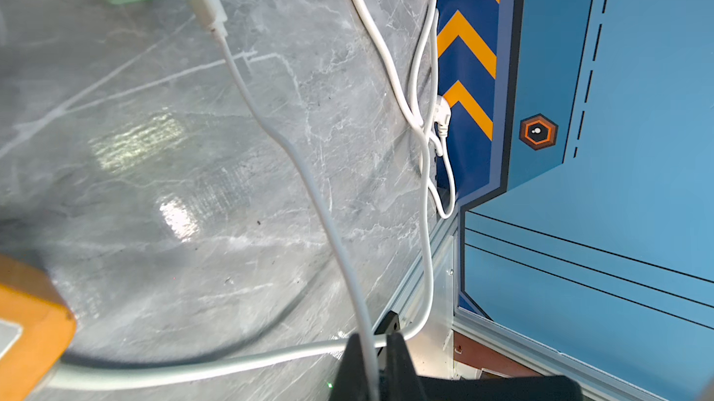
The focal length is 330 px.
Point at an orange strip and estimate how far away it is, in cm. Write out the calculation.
Position in the image: (458, 96)
Endpoints: (450, 88), (491, 138)
Apparent span = √((491 − 450)² + (138 − 88)²) = 65 px
Real span ≈ 8.8 cm
Distance from the camera = focal length × real span / apparent span = 330 × 8.8 / 65 = 44.7 cm
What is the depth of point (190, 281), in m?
0.172
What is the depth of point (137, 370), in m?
0.157
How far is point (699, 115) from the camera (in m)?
0.330
